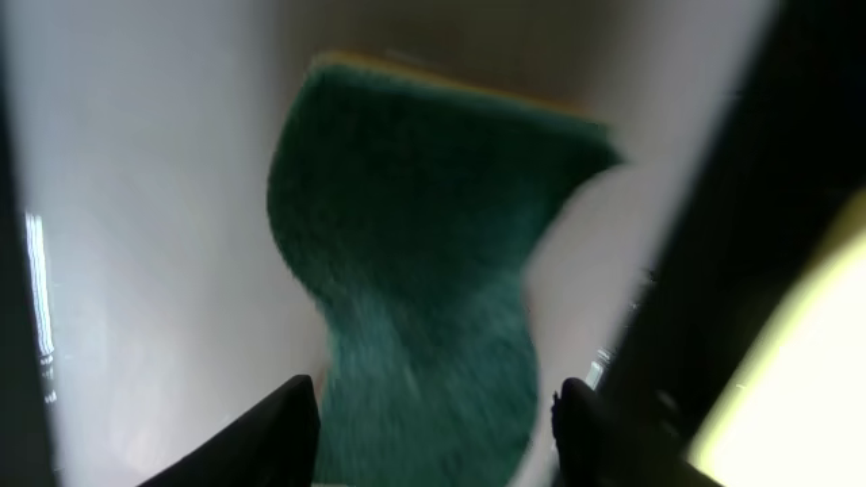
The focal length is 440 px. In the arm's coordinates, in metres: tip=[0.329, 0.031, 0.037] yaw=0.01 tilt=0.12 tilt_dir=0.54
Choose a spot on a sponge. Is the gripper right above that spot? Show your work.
Sponge: pixel (428, 169)
Spot straight below the gripper: (426, 358)
Offset right in the image ~ 0.000 m
Offset up in the image ~ 0.047 m
Image right, in the arm's axes = (cos(yaw), sin(yaw)) = (cos(0.01), sin(0.01)) = (1.000, 0.010)
Image up, in the arm's axes = (-sin(yaw), cos(yaw)) = (-0.010, 1.000)
Move = offset right * image right + offset up * image up = 0.000 * (1.000, 0.010) + 0.047 * (-0.010, 1.000) = (0.000, 0.047) m
Goal = tip + move = (0.329, 0.031) + (0.000, 0.047) = (0.329, 0.078) m
Length of the move = sqrt(0.000**2 + 0.047**2) = 0.047 m
Lined up (within 0.02 m)? 0.047 >= 0.02, so no
